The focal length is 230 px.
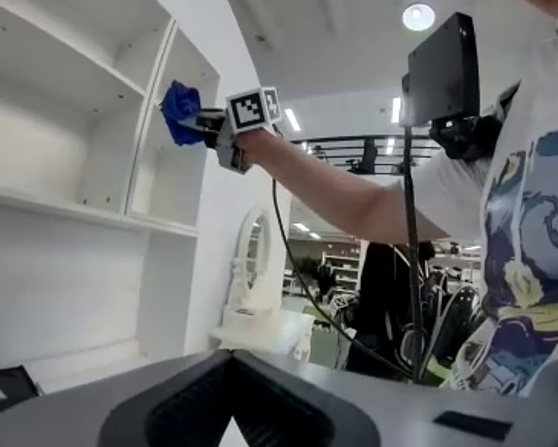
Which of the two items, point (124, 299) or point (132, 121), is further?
point (124, 299)

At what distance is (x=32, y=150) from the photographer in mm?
375

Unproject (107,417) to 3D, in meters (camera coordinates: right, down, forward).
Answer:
(-0.045, 0.054, 0.040)

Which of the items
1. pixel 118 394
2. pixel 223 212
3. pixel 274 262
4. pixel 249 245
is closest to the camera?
pixel 118 394

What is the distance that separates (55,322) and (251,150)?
716 mm

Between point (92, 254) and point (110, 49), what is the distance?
699 mm

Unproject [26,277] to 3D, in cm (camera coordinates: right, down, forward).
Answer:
(-64.3, 13.5, 37.0)

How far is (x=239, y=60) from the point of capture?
1.469 m

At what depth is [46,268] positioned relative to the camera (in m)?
0.426

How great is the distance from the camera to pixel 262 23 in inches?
154.05

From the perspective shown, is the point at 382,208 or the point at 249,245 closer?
the point at 382,208

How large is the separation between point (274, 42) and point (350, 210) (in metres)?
5.547

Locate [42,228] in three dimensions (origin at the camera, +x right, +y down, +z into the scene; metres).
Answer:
(-0.620, 0.004, 0.417)

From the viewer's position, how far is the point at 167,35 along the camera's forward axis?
0.519 m

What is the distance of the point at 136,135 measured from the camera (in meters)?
0.465

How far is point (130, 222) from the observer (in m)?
0.468

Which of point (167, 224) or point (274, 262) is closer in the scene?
point (167, 224)

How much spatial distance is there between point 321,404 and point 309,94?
6.006 metres

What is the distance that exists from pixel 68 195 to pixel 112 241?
21.6 centimetres

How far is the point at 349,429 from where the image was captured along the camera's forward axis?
49 millimetres

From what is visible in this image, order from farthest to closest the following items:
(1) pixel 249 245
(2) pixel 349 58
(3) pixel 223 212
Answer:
(2) pixel 349 58
(1) pixel 249 245
(3) pixel 223 212

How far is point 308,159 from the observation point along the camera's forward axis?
1.382ft

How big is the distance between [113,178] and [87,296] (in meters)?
0.408
